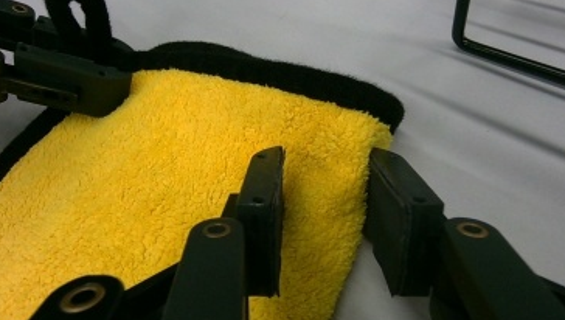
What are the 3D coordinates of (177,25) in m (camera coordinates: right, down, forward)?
(-0.057, -0.073, 0.184)

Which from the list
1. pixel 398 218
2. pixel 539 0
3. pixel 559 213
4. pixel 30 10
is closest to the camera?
pixel 398 218

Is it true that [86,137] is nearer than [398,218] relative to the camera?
No

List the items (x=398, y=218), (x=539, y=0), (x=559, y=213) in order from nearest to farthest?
(x=398, y=218), (x=559, y=213), (x=539, y=0)

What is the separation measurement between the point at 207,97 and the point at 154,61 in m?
0.045

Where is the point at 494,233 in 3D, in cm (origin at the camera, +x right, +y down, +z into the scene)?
(4.1, 1.4, 6.3)

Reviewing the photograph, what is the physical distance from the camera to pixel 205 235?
2.51 inches

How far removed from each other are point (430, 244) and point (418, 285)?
10 millimetres

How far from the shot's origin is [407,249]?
0.225 feet

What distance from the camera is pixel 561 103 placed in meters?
0.106

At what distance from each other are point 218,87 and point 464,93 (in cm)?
8.9

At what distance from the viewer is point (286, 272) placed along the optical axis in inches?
3.29

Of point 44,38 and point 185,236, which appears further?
point 44,38

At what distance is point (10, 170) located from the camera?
148 mm

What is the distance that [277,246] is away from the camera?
75 millimetres

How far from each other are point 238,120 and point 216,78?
3.0 centimetres

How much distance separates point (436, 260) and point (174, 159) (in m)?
0.078

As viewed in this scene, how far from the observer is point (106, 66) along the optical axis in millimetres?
151

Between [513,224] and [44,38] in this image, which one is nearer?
[513,224]

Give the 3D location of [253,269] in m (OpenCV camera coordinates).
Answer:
(-0.006, 0.023, 0.071)

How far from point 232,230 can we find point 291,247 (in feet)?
0.084

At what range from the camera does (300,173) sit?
0.091 meters

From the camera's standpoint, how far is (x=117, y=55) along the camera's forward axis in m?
0.151
